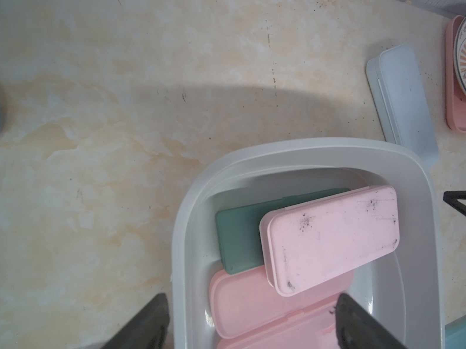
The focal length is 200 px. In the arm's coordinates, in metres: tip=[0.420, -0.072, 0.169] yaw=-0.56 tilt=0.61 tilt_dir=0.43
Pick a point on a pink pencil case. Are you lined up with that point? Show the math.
Pink pencil case: at (325, 236)
Where the gripper would land if lowered straight down: (200, 234)
Offset right in the picture ≈ 0.133 m
Offset up in the picture ≈ 0.000 m
Picture right, in the arm's axes = (cos(yaw), sin(yaw)) = (cos(-0.56), sin(-0.56)) = (0.847, -0.531)
Picture up, in the arm's axes = (-sin(yaw), cos(yaw)) = (0.531, 0.847)
Move = offset right × picture right + offset up × picture up = 0.133 × (0.847, -0.531) + 0.000 × (0.531, 0.847) = (0.113, -0.071) m
Goal = tip + move = (0.420, -0.072) + (0.113, -0.071) = (0.533, -0.143) m
Length of the move = √(0.113² + (-0.071)²) = 0.133 m
Lined up (within 0.02 m)? 0.133 ≥ 0.02, so no
